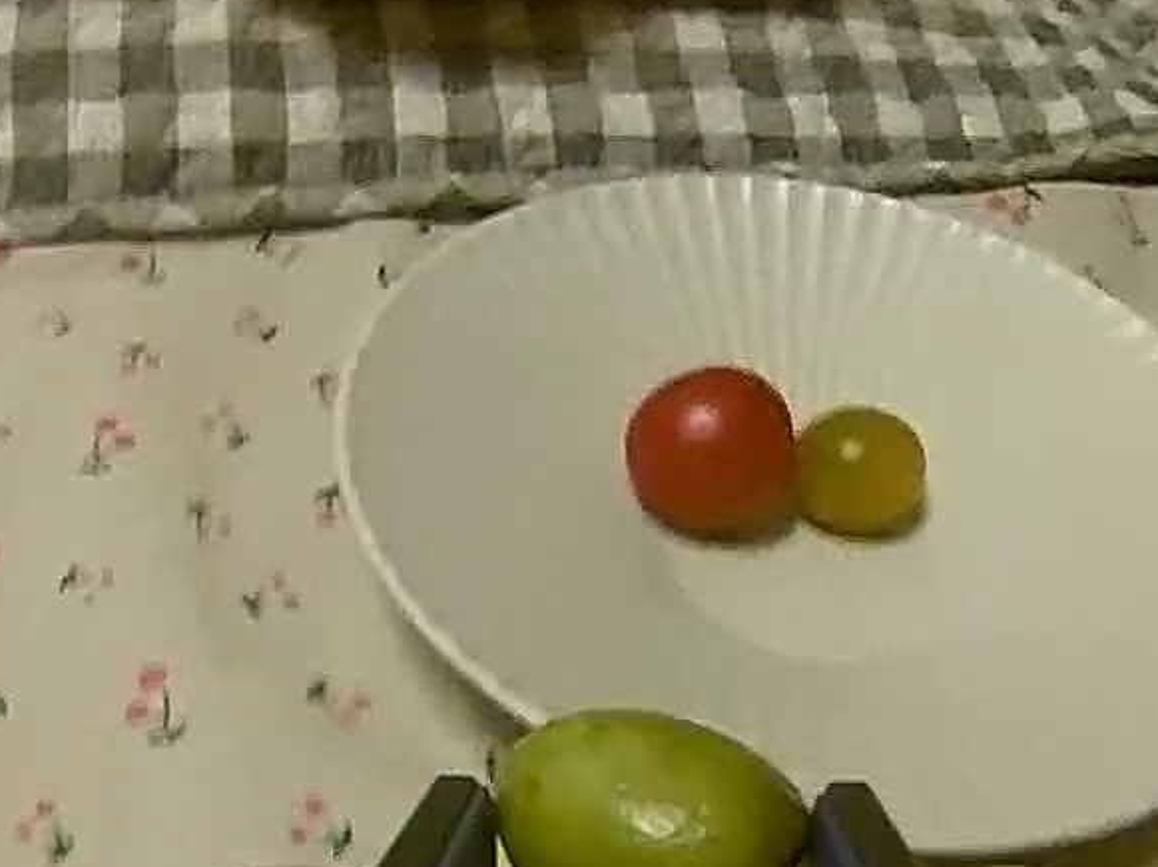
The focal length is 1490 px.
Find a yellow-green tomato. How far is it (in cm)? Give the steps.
Location: (862, 471)
Endpoints: (862, 407), (862, 541)
Apparent size = 541 - 407 = 134 px
True size ≈ 3.1 cm
Distance = focal length × true size / apparent size = 1490 × 3.1 / 134 = 34.5 cm
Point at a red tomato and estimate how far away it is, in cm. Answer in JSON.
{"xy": [710, 449], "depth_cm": 32.5}
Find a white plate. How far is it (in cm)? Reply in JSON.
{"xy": [1095, 720], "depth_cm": 28.6}
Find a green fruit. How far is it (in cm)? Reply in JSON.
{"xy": [652, 834], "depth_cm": 14.7}
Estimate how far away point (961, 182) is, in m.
0.459
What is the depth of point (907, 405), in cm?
37.4
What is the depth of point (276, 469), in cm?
33.9
